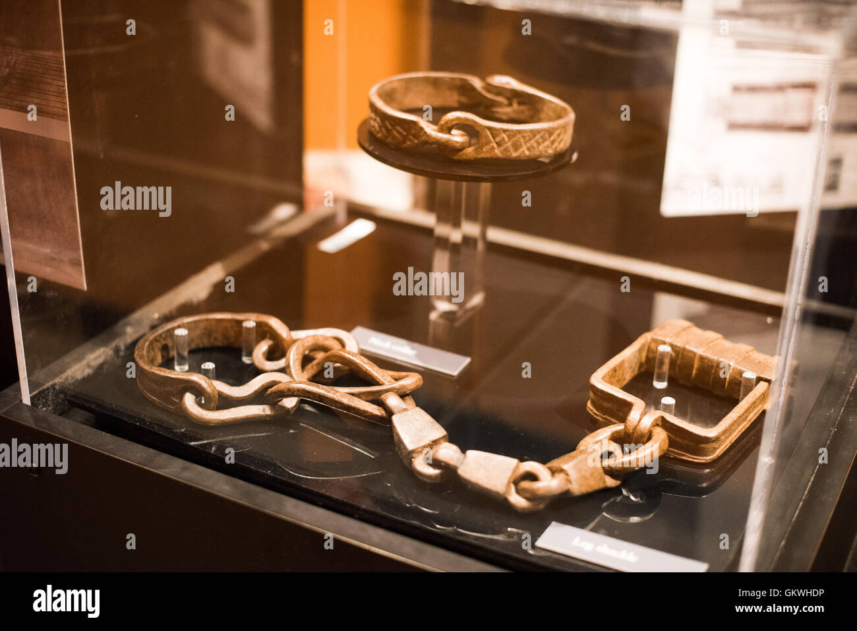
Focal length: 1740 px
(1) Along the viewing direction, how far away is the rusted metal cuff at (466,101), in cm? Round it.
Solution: 123 centimetres
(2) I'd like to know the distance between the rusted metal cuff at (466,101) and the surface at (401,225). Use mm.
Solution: 174 millimetres
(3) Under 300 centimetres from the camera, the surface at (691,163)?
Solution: yes
